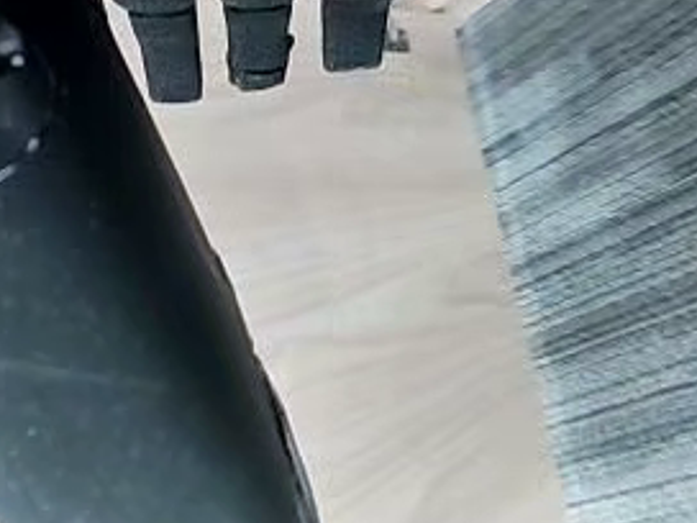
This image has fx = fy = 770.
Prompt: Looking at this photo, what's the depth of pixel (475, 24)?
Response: About 721 millimeters

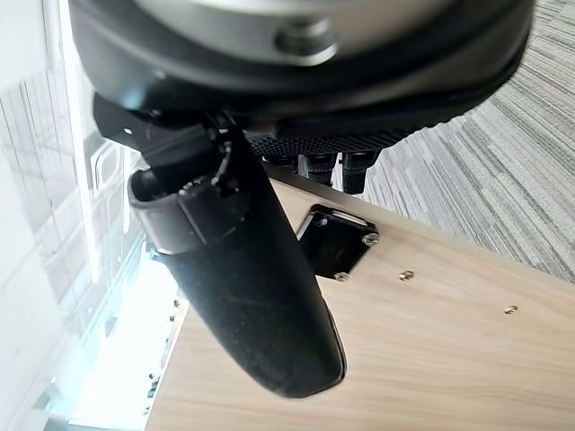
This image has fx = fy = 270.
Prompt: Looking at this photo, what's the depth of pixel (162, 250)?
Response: About 62 millimeters

